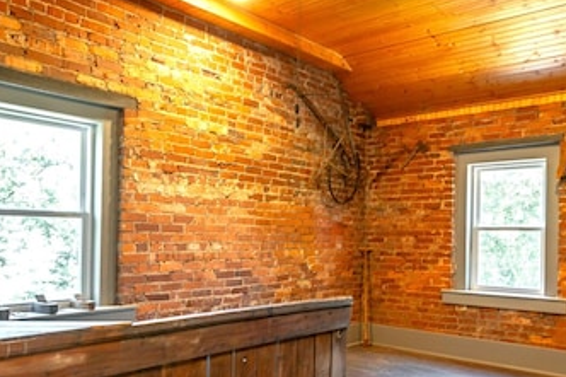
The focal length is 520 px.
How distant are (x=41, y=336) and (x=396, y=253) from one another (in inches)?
168

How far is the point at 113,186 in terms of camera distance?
3.85m

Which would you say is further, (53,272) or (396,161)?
(396,161)

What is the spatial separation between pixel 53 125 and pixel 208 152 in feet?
3.90

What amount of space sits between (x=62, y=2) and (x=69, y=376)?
246 centimetres

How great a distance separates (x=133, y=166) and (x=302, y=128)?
1.99m

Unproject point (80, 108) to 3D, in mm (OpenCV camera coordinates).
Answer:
(-1377, -537, 3735)

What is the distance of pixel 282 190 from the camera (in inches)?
201

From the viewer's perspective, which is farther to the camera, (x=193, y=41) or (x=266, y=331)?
(x=193, y=41)

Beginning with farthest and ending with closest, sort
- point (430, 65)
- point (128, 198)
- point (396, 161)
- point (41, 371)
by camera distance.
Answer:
point (396, 161) > point (430, 65) > point (128, 198) > point (41, 371)

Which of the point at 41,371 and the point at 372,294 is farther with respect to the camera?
the point at 372,294

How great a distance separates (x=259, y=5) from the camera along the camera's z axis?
14.4 ft

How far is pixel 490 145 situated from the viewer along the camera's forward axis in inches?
204

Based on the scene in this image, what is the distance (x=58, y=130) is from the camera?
12.4 ft

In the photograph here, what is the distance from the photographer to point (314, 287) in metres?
5.40

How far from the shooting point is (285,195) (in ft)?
16.9

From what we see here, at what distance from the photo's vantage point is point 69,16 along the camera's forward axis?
366 cm

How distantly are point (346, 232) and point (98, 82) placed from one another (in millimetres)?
3174

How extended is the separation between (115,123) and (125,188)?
470 mm

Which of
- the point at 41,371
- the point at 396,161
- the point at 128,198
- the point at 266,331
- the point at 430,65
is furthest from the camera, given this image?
the point at 396,161

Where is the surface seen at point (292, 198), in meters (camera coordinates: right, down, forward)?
(0.11, 0.12, 5.21)

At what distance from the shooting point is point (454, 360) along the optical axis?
5069 millimetres

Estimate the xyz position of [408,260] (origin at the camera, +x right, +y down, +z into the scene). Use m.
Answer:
(1.44, 0.82, 5.73)
